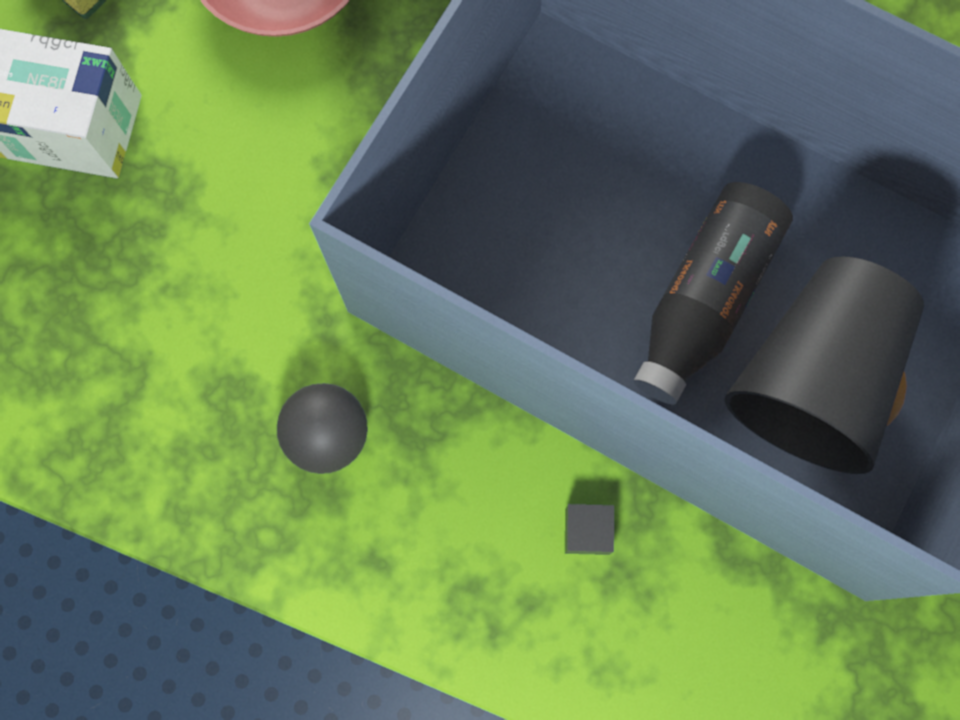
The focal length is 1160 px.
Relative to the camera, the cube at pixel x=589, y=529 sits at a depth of 0.708 m.
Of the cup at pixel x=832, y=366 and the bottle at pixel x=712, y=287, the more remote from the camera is the bottle.
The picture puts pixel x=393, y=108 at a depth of 0.620 m.
